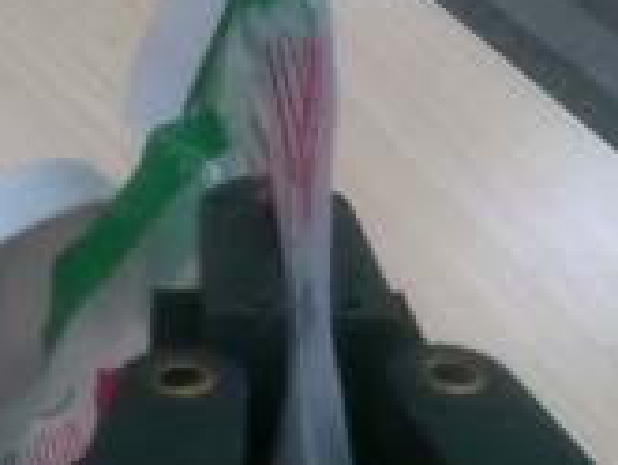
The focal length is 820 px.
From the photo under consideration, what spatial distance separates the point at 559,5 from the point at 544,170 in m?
1.592

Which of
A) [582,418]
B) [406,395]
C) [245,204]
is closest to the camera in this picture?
[406,395]

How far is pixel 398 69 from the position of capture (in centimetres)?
46.6

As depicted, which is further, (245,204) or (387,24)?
(387,24)

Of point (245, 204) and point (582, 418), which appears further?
point (582, 418)

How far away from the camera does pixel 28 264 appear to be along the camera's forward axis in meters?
0.125

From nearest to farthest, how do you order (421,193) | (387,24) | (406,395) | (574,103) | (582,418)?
(406,395) < (582,418) < (421,193) < (387,24) < (574,103)

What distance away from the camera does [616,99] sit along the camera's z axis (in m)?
1.764

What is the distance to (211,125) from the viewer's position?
122 millimetres

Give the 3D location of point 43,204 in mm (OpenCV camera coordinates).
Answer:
(-41, -4, 121)

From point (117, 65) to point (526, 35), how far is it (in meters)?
1.540

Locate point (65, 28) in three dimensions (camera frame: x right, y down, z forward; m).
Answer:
(-0.124, -0.104, 0.398)

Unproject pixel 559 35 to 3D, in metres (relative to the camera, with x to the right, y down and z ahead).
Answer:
(0.533, -0.428, 1.834)

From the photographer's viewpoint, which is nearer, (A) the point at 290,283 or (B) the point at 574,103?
(A) the point at 290,283

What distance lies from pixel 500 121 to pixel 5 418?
14.00 inches

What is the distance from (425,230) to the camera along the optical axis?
39.7cm

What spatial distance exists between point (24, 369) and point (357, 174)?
25.9 cm

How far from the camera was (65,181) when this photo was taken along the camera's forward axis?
126mm

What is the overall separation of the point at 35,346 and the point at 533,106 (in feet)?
1.249

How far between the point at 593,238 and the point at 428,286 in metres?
0.106

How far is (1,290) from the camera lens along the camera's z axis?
0.130 meters

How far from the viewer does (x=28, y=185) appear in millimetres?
121

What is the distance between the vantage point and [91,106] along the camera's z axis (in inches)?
14.75
